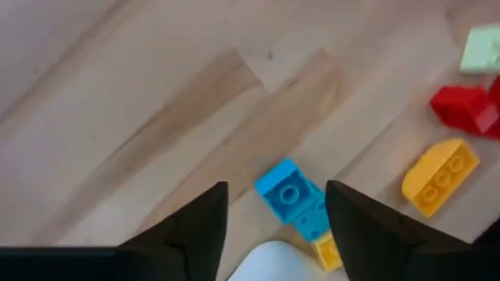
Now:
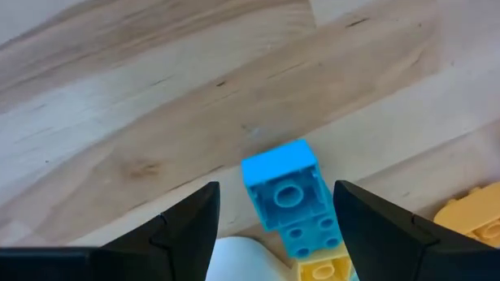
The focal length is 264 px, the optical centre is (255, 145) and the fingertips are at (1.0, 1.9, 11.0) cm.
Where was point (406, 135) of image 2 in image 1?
[354, 134]
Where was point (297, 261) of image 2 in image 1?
[314, 243]
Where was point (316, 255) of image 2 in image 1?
[325, 234]
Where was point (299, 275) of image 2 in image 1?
[321, 255]
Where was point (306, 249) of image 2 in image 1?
[316, 231]
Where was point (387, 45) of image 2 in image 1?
[315, 88]
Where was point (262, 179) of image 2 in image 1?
[269, 188]
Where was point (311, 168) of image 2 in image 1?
[296, 172]
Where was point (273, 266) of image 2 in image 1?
[303, 260]
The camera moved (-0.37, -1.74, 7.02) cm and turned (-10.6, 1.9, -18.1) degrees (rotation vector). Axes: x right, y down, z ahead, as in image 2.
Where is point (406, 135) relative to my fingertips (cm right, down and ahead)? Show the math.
Match in image 1: (354, 134)
Lens distortion: small
With the camera's turn undone = (354, 134) rotated by (10.6, -1.9, 18.1) degrees = (352, 116)
Shift in x = 352 − 406 = -54 px
Pixels from centre = 352 − 255 = 97 px
Depth = (focal length × move right − pixels from centre × move ahead) ÷ shift = (264 × (-0.37) − 97 × 7.02) ÷ (-54) = (-97.68 − 680.94) ÷ (-54) = -778.62 ÷ (-54) = 14.4 cm
Right of the camera = (x − centre x) × depth ÷ focal length = (406 − 255) × 14.4 ÷ 264 = 8.2 cm
Down from the camera = (y − centre y) × depth ÷ focal length = (135 − 145) × 14.4 ÷ 264 = -0.5 cm
Offset = (right, down, depth) − fingertips = (8.2, -0.5, 14.4) − (1.0, 1.9, 11.0) = (7.2, -2.4, 3.4) cm
If I closed now, would that point be between the fingertips? no
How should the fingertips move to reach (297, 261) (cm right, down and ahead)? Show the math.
Match in image 1: (314, 243)
Lens distortion: small
With the camera's turn undone = (314, 243) rotated by (10.6, -1.9, 18.1) degrees = (278, 202)
Shift in y = 202 − 261 = -59 px
Pixels from centre = 202 − 145 = 57 px
Depth = (focal length × move down − pixels from centre × move ahead) ÷ shift = (264 × (-1.74) − 57 × 7.02) ÷ (-59) = (-459.36 − 400.14) ÷ (-59) = -859.5 ÷ (-59) = 14.6 cm
Right of the camera = (x − centre x) × depth ÷ focal length = (297 − 255) × 14.6 ÷ 264 = 2.3 cm
Down from the camera = (y − centre y) × depth ÷ focal length = (261 − 145) × 14.6 ÷ 264 = 6.4 cm
Offset = (right, down, depth) − fingertips = (2.3, 6.4, 14.6) − (1.0, 1.9, 11.0) = (1.3, 4.5, 3.6) cm
If I closed now, would that point be between the fingertips? no
